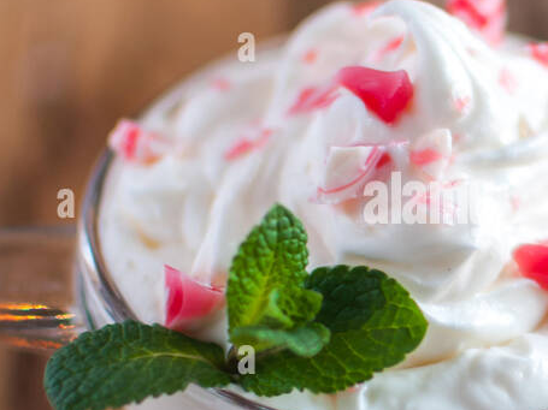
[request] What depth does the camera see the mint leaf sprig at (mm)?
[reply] 322 mm
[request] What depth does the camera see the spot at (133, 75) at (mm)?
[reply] 505 mm
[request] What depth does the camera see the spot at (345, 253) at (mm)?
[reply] 334 mm
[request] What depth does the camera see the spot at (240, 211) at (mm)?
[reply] 339 mm
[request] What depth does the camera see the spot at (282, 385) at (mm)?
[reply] 321 mm
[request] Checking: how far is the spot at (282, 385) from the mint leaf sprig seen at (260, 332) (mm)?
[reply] 7 mm
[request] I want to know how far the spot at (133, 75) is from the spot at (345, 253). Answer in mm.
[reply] 181 mm
